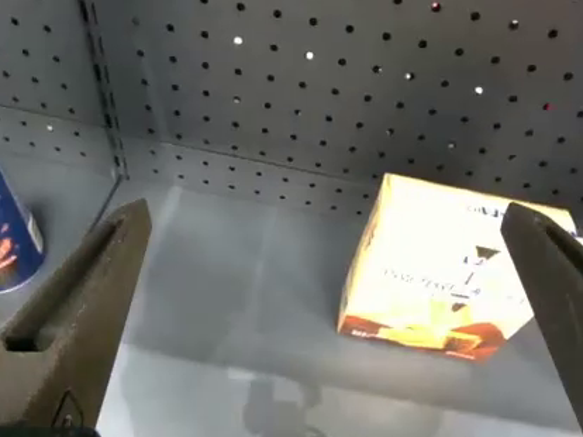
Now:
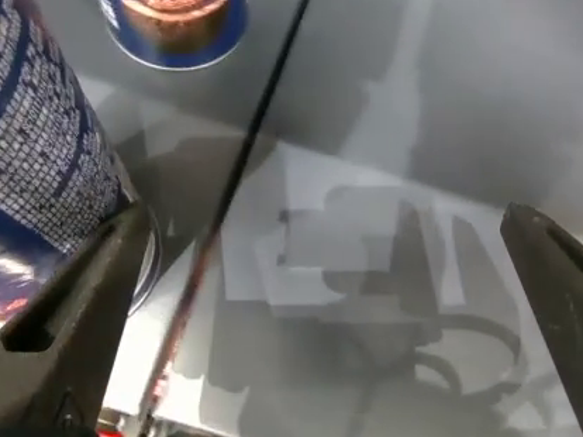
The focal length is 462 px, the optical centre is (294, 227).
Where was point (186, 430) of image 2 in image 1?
out of view
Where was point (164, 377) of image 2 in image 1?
out of view
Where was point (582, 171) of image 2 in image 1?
[243, 329]
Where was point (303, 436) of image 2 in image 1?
out of view
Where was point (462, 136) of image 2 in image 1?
[171, 315]
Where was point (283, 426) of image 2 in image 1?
out of view
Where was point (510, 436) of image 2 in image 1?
out of view
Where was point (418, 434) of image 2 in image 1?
out of view
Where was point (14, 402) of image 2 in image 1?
on the gripper
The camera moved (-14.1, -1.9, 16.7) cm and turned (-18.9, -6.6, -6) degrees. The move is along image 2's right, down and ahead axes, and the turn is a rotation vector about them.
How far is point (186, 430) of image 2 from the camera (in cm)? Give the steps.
Match in image 1: out of view, so can't triangulate
Depth by eye ≈ 18.2 cm
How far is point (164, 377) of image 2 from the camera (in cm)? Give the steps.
Match in image 1: out of view, so can't triangulate
Depth by eye ≈ 18.5 cm
